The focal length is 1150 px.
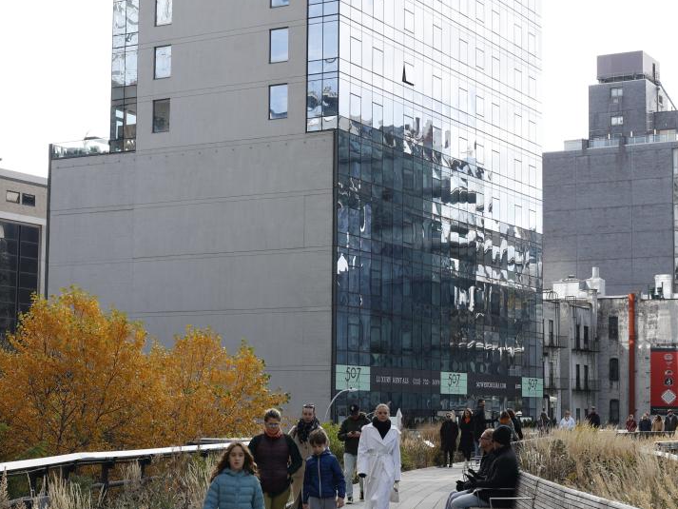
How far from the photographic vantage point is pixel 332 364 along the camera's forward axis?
58388 mm

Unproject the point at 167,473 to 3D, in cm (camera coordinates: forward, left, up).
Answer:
(1814, 269, -344)

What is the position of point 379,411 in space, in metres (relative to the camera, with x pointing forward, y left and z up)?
(17.45, -0.62, -2.38)

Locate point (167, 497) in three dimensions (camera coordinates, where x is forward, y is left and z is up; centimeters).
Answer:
(1743, 259, -367)

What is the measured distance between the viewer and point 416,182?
66.9 metres

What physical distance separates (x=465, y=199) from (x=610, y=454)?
55658 millimetres

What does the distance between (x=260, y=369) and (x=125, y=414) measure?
911 cm

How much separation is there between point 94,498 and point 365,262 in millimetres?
45389

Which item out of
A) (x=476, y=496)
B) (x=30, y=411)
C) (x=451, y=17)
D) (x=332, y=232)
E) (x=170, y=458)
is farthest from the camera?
(x=451, y=17)

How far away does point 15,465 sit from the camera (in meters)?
13.0

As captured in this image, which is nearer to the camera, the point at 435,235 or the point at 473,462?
the point at 473,462

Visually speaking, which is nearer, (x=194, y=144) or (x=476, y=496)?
(x=476, y=496)

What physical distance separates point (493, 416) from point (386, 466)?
55786mm

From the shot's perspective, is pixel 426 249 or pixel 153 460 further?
pixel 426 249

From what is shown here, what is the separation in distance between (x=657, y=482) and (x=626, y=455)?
177 inches

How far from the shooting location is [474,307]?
72770 mm

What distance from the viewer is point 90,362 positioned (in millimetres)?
35371

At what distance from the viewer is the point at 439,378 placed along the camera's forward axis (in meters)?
67.8

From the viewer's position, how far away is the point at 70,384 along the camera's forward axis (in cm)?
3505

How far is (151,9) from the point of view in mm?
67031

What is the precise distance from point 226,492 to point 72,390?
24.8m

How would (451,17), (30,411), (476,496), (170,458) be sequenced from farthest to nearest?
(451,17) → (30,411) → (170,458) → (476,496)

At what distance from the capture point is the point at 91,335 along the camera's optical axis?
115 feet
